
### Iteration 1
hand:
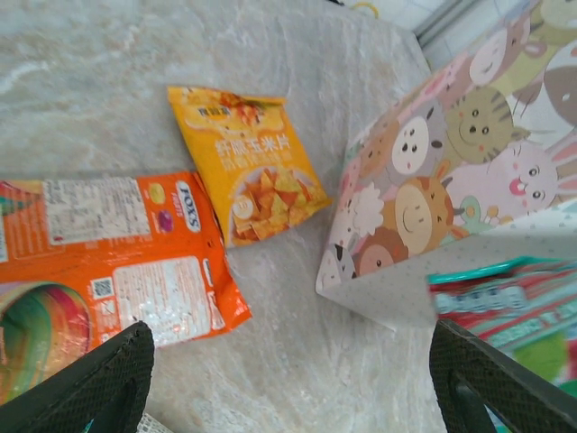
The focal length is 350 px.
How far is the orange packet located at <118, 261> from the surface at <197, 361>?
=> 9.5 cm
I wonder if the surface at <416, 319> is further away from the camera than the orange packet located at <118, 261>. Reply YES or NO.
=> YES
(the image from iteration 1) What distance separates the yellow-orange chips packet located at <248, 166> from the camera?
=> 32.1 cm
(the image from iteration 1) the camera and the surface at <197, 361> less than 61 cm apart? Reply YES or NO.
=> YES

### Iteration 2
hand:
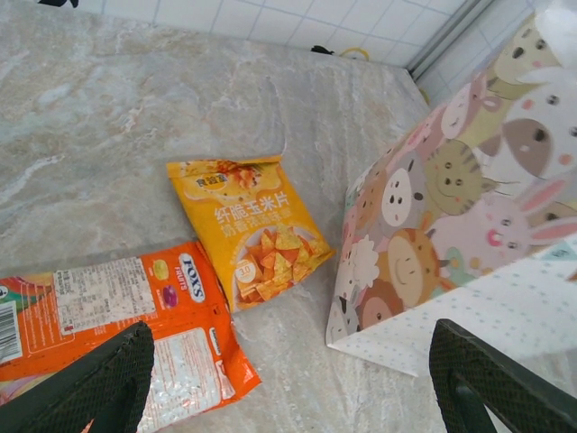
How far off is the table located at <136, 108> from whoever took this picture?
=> 36.6 cm
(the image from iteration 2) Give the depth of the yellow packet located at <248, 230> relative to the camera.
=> 33.2 cm
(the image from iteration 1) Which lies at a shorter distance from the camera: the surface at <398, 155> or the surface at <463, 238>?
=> The surface at <463, 238>
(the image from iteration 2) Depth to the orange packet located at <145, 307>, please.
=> 25.5 cm
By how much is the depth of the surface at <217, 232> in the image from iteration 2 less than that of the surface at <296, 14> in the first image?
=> 17.1 cm
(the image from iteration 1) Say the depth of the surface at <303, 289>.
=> 33.5 cm
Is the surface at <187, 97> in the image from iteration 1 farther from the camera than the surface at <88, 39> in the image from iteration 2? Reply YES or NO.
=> NO
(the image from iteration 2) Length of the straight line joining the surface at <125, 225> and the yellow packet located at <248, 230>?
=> 10.8 cm
